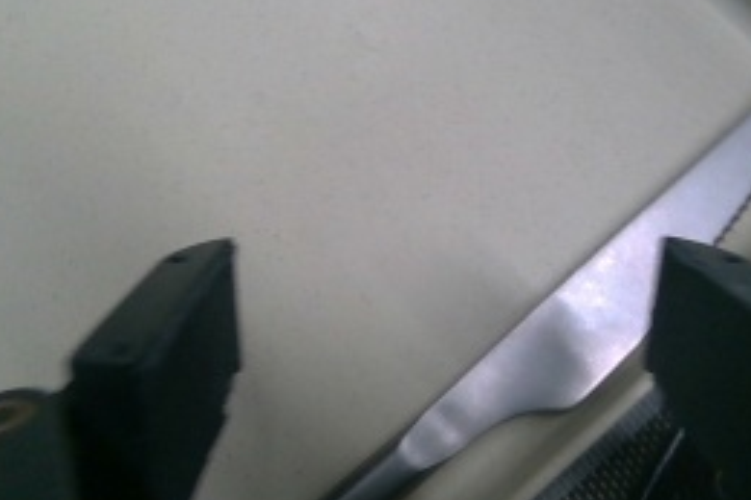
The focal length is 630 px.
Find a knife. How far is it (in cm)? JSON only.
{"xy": [550, 362], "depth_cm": 14.0}
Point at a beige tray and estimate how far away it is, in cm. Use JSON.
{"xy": [394, 88], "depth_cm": 15.4}
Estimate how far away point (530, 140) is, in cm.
15.0
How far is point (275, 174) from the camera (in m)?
0.15
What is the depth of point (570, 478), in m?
0.14
